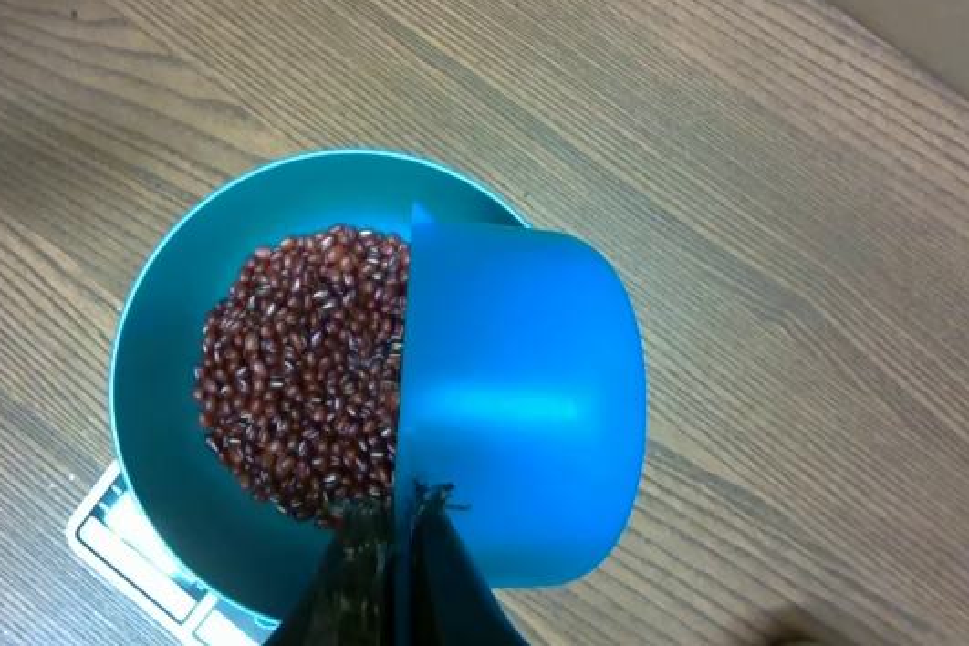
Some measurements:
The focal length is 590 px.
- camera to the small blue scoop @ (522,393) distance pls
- 10.1 centimetres from the camera.
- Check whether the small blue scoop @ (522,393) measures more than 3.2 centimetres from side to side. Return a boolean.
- true
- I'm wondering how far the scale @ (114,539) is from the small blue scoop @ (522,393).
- Somewhere around 25.8 centimetres.
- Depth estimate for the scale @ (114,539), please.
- I'd say 28.0 centimetres.
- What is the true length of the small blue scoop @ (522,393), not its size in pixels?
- 7.0 centimetres or so.
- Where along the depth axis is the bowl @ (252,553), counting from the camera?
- Roughly 22.3 centimetres.
